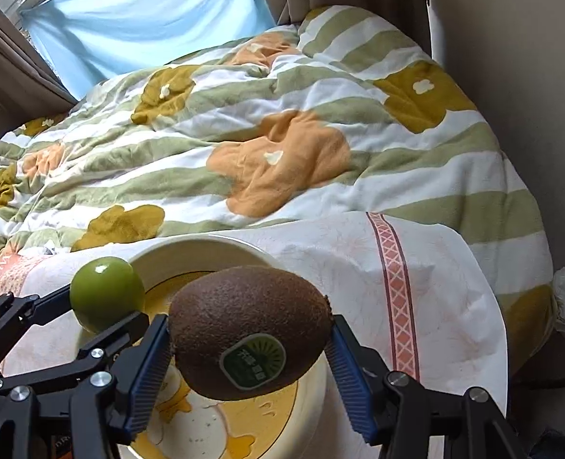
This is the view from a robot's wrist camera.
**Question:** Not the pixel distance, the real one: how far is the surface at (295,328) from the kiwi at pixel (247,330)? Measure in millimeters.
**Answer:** It's about 16mm.

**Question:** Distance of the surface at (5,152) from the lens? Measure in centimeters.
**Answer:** The depth is 86.0cm.

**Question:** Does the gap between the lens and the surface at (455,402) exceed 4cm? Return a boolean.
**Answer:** true

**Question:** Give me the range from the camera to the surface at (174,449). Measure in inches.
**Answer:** Around 6.1in.

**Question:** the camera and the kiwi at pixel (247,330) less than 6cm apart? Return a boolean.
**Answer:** false

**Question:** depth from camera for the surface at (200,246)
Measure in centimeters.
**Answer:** It's 21.5cm away.

